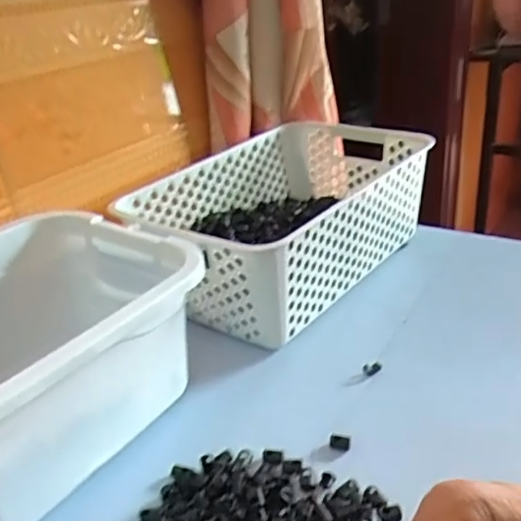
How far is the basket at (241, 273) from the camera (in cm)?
62.1
